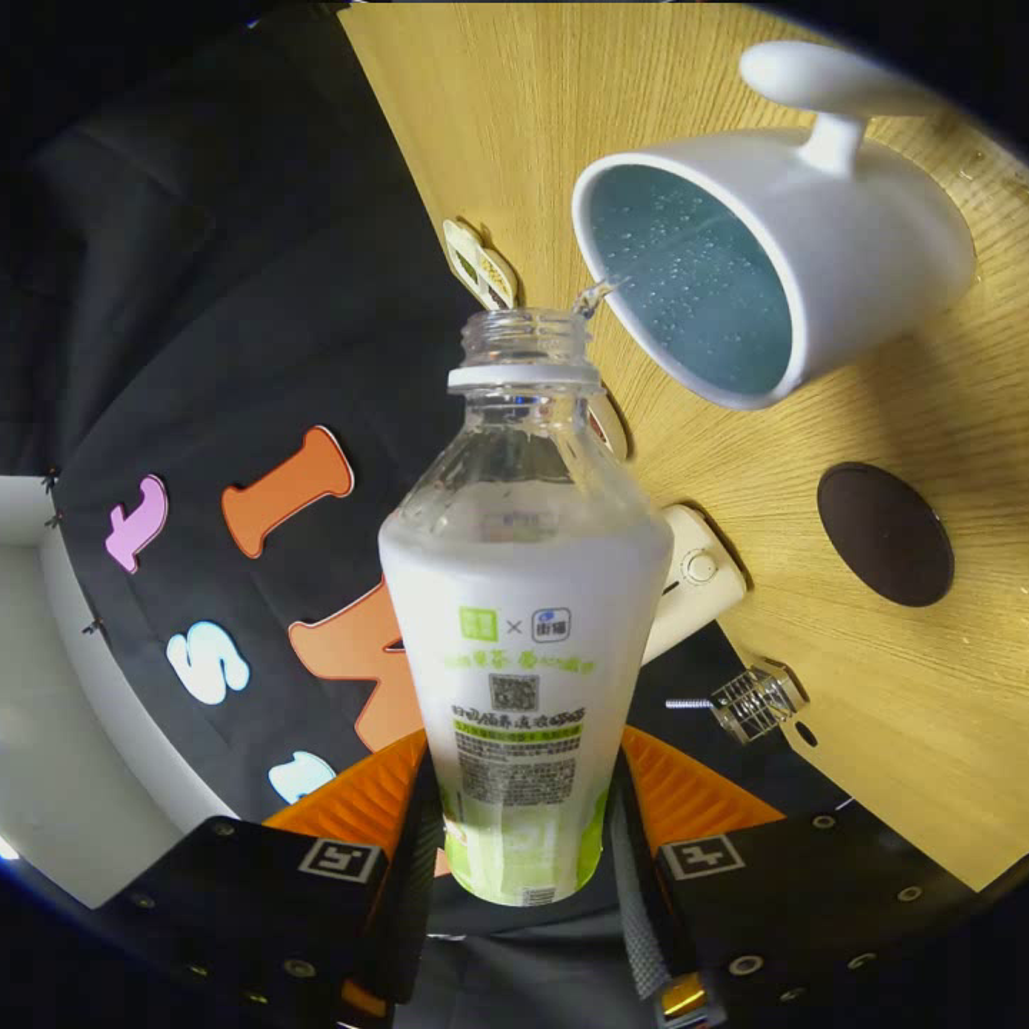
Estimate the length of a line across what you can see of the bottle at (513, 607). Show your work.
Real size ≈ 5.3 cm
Endpoints: (402, 633), (667, 572)
Apparent size = √((667 − 402)² + (633 − 572)²) = 272 px
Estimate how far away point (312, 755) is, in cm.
78.9
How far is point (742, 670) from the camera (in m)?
0.722
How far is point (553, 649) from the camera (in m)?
0.079
